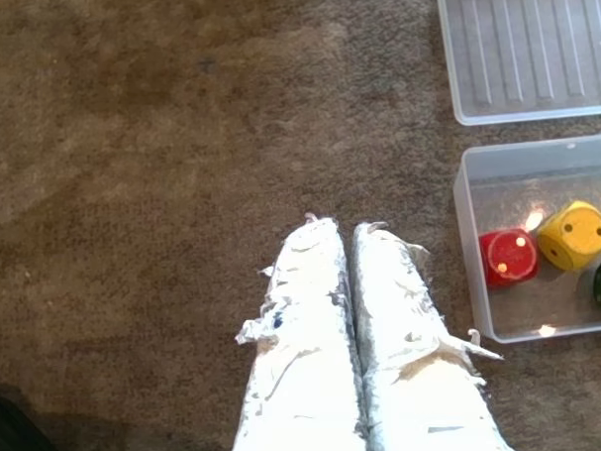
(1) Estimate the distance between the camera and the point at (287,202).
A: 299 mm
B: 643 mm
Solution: B
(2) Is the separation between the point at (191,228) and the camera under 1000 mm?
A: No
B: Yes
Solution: B
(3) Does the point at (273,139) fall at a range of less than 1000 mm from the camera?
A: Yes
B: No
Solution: A
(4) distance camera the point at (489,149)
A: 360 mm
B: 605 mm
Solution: B
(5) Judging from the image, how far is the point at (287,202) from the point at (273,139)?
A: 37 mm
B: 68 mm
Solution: B
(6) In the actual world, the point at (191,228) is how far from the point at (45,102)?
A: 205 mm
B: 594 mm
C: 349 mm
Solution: A
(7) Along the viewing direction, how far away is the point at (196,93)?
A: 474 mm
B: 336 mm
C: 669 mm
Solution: C
